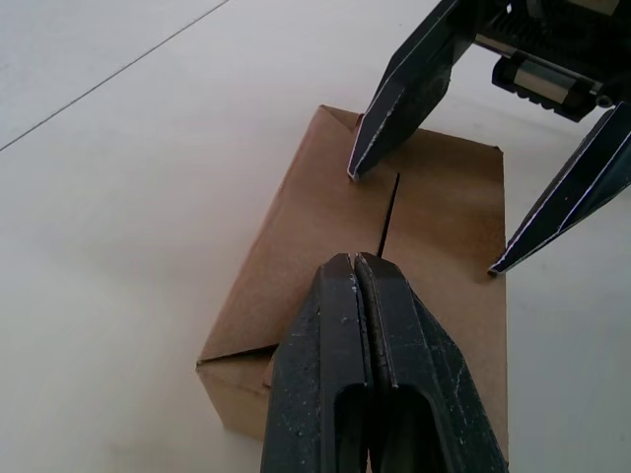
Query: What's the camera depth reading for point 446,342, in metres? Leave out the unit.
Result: 0.065
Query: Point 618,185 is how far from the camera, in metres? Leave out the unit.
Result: 0.099
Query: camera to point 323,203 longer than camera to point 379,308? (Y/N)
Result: Y
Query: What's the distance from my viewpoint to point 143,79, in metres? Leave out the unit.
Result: 0.257
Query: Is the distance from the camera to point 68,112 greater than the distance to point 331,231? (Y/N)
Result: Y
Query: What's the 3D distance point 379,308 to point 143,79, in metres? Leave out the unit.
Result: 0.256
